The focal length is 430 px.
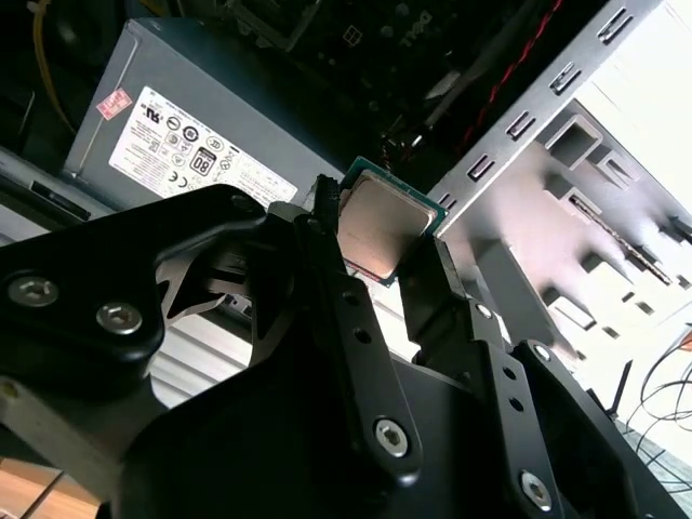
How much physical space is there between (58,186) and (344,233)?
0.139 metres

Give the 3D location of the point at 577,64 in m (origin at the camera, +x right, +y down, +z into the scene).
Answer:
(0.086, -0.071, 0.157)

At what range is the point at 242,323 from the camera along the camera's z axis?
0.226m

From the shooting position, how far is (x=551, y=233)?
0.377 metres

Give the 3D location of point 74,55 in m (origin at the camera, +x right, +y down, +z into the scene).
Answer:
(-0.199, -0.147, 0.311)

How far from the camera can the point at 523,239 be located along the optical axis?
1.248ft

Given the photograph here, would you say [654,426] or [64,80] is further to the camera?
[654,426]

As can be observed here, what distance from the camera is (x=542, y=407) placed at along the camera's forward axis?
0.106m

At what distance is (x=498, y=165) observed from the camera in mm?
177

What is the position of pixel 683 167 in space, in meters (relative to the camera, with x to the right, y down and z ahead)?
(0.282, -0.074, 0.352)

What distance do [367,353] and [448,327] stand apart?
0.174 feet

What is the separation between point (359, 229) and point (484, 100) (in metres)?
0.080

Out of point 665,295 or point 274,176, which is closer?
point 274,176

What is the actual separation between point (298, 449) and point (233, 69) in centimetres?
19.1

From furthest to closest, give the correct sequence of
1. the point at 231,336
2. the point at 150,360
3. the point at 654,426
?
the point at 654,426
the point at 231,336
the point at 150,360

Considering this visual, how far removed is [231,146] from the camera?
19.1 centimetres

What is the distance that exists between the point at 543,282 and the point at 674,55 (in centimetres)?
20.2

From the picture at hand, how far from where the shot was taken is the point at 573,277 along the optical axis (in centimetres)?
39.8

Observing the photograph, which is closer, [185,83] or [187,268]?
[187,268]

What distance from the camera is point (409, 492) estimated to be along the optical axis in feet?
0.212

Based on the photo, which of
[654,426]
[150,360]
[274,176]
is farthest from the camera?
[654,426]

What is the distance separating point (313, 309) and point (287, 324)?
0.49 inches

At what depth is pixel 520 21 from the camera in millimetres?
163
